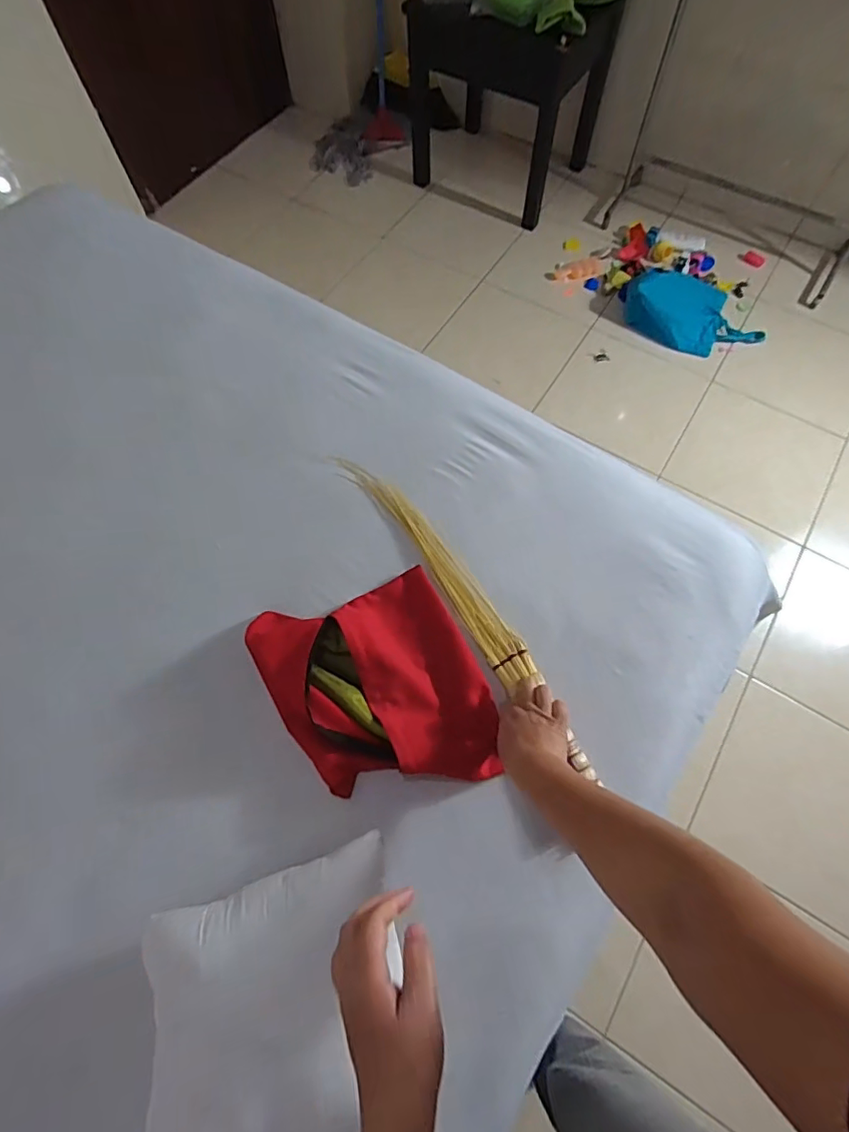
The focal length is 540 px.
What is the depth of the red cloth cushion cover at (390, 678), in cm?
67.2
